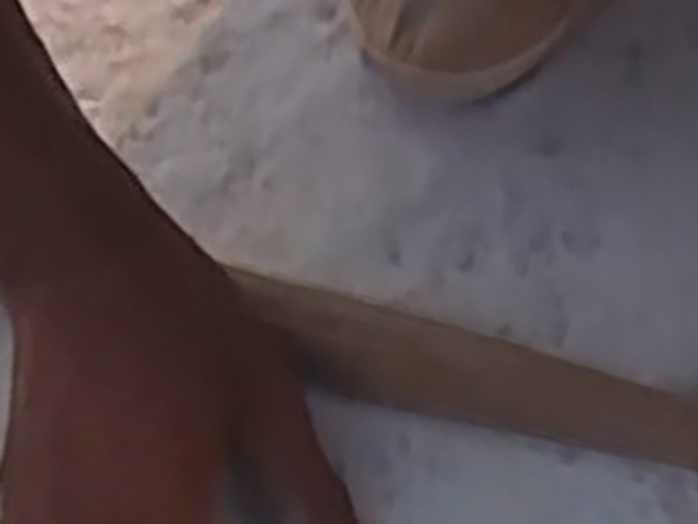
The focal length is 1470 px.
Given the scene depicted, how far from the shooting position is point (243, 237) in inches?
21.35

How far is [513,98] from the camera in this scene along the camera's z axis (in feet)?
1.808

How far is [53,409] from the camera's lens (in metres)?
0.434

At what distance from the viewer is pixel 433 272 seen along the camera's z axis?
52.6cm

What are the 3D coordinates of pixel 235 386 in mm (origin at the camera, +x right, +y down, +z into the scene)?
(-34, 37, 452)

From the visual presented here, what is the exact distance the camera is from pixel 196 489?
43.8 centimetres

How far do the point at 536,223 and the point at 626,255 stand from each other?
0.113 feet

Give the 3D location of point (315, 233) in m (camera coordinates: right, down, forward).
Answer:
(-0.012, -0.011, 0.540)

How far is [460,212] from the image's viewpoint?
0.533 metres

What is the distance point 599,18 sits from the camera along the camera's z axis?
56.3 centimetres

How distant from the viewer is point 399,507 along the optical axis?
48.5 centimetres

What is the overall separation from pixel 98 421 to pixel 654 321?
7.42 inches

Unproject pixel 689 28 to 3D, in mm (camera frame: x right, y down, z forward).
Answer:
(131, -89, 555)

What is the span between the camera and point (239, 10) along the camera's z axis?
23.19 inches

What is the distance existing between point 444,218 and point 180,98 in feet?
0.382

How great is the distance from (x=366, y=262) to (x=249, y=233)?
0.046 metres

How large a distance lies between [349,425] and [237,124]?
13.4 centimetres
